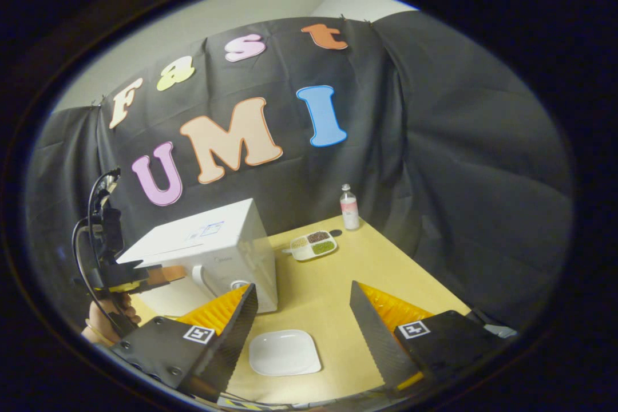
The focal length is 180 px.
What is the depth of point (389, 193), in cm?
80.1
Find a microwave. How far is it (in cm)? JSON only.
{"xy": [208, 246], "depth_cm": 29.9}
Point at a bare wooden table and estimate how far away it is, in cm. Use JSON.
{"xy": [334, 274], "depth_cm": 47.2}
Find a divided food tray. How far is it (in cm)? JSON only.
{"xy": [313, 244], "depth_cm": 62.8}
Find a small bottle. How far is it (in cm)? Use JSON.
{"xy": [348, 207], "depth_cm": 61.7}
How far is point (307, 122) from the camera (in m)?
0.63
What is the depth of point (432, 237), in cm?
70.9
